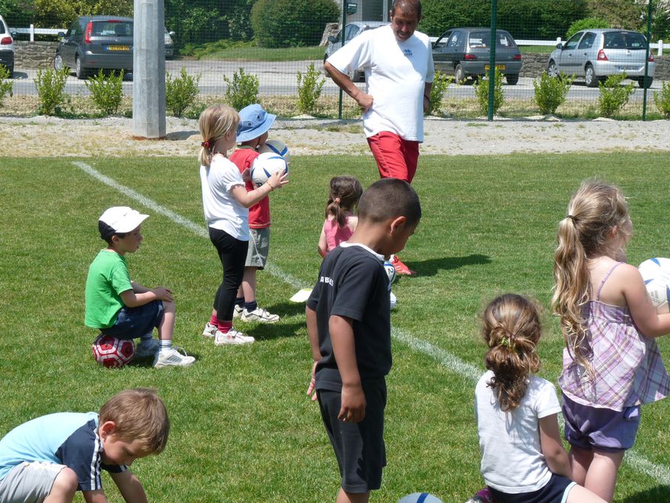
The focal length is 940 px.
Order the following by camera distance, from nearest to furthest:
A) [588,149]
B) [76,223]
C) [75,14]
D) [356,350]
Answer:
[356,350]
[76,223]
[588,149]
[75,14]

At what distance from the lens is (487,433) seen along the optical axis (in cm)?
357

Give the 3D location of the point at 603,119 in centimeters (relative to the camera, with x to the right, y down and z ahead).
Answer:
(593, -290, 2066)

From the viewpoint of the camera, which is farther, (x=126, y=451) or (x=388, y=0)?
(x=388, y=0)

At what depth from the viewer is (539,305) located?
3517 millimetres

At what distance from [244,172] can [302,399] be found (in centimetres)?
190

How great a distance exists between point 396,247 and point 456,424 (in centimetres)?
174

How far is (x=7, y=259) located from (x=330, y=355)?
5681 millimetres

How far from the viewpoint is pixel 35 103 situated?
2048 centimetres

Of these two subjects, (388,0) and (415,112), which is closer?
(415,112)

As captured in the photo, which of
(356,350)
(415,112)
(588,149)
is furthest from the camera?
(588,149)

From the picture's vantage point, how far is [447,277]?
799cm

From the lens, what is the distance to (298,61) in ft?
77.9

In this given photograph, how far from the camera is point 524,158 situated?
1542cm

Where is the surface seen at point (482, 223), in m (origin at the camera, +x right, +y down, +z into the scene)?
(1.61, -0.31, 10.25)

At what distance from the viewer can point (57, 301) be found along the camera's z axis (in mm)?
7085

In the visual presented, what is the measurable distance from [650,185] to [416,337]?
7.25 metres

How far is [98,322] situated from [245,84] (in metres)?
14.7

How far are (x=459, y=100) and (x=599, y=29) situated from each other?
7.17 m

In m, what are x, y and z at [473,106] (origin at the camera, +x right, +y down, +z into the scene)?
(3.34, -3.51, 22.61)

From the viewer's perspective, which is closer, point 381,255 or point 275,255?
point 381,255

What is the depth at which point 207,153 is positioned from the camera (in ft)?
19.6

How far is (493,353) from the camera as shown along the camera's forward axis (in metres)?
3.45
